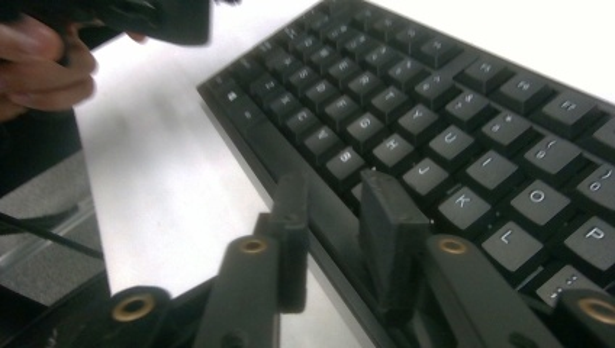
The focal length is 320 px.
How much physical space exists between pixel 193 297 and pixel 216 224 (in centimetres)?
11.1

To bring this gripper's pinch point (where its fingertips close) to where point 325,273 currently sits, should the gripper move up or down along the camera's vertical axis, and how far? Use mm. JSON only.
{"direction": "down", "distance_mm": 32}

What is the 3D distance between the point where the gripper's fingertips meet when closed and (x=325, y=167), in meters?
0.033

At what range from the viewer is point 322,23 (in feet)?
0.681

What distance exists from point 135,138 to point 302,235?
0.684 ft

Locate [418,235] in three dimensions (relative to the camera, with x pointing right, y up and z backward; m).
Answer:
(0.026, -0.014, -0.072)

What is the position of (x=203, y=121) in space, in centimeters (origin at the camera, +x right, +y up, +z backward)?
(-7.2, 3.7, -21.9)

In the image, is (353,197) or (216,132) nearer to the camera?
(353,197)

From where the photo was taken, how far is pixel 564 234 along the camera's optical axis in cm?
10.1

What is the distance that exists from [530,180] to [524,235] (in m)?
0.023

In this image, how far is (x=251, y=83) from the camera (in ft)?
0.645

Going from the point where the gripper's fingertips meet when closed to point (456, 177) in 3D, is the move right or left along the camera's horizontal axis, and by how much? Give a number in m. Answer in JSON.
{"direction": "right", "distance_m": 0.050}

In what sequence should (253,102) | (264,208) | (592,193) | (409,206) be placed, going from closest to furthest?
(409,206)
(592,193)
(264,208)
(253,102)

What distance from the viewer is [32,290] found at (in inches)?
40.22

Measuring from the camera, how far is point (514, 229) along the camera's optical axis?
10.4 centimetres

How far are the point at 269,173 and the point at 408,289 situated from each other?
9.7cm

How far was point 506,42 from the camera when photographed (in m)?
0.182

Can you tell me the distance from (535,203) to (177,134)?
0.206 meters

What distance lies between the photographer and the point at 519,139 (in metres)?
0.122

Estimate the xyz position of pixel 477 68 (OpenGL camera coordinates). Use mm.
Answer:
(80, 49, -146)

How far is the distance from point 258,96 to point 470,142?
117mm

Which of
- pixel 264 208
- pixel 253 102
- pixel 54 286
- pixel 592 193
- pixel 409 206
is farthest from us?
pixel 54 286

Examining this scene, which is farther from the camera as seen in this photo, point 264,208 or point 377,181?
point 264,208

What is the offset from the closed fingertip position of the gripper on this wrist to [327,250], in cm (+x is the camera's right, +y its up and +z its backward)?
(-0.1, -2.4, -1.3)

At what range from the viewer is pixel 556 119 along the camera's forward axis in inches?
4.77

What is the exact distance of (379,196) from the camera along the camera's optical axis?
0.084 metres
